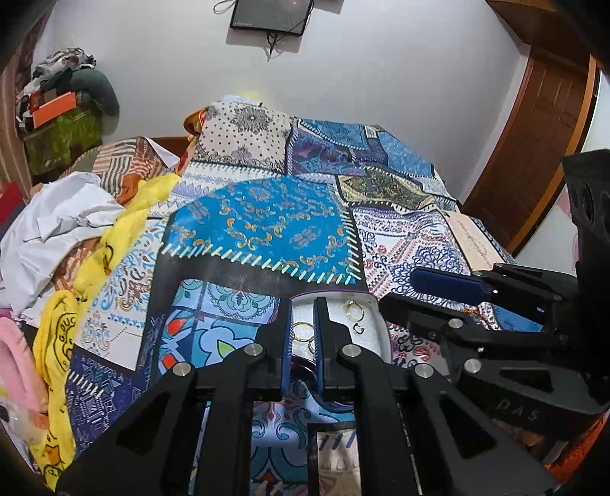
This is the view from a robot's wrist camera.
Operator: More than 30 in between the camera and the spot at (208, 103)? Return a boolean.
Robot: true
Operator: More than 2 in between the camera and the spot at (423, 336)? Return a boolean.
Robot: true
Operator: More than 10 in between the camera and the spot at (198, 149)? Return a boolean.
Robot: true
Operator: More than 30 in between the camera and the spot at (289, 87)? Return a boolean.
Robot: true
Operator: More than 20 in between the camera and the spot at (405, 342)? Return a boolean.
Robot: false
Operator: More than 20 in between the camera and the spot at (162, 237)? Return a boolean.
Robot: false
